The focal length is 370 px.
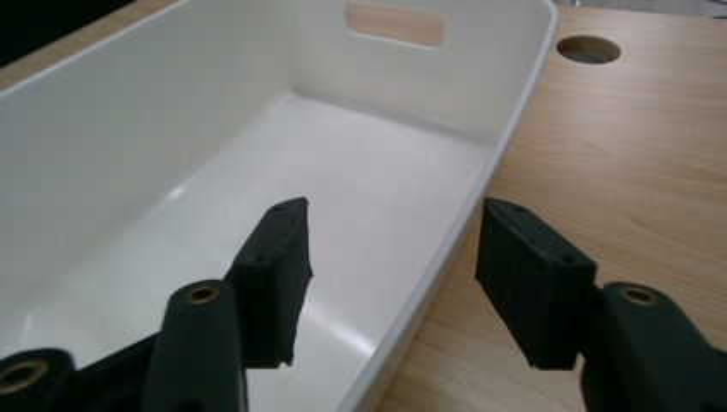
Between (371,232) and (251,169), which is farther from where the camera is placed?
(251,169)

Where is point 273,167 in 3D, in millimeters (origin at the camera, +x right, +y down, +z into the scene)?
(-62, -26, 259)

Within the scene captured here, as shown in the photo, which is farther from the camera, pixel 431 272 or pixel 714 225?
pixel 714 225

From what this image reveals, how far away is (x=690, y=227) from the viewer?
0.650 feet

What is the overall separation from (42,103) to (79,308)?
107 mm

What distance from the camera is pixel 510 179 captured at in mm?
232

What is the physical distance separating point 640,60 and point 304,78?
27.5 centimetres

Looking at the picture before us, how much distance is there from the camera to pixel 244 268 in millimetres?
71

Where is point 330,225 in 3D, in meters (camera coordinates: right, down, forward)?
(-0.020, 0.012, 0.222)

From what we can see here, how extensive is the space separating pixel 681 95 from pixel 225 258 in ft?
1.102

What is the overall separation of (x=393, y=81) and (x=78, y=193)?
205 mm

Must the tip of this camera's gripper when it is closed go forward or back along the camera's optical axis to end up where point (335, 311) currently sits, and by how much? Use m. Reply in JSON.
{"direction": "forward", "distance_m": 0.074}

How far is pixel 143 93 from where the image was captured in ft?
0.706

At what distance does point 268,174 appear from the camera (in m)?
0.255

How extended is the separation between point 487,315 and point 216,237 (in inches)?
6.24

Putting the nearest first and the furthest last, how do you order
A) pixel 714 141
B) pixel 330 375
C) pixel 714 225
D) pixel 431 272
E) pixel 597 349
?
pixel 597 349
pixel 431 272
pixel 330 375
pixel 714 225
pixel 714 141

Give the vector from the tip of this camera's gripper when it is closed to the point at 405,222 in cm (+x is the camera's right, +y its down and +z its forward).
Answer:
(1.6, 0.3, 10.6)

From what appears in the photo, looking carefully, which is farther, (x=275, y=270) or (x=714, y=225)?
(x=714, y=225)

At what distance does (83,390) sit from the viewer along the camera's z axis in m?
0.058

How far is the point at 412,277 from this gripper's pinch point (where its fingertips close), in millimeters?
90

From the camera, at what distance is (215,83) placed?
0.253 metres

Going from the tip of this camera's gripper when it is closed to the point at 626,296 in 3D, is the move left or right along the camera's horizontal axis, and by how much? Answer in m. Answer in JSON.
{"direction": "right", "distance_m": 0.038}

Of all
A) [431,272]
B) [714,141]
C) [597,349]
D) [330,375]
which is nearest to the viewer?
[597,349]

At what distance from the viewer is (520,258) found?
0.261 ft

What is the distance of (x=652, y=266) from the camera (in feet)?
0.610

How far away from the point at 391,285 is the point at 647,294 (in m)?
0.134

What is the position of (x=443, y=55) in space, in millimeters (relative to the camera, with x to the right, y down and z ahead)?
(50, -94, 233)
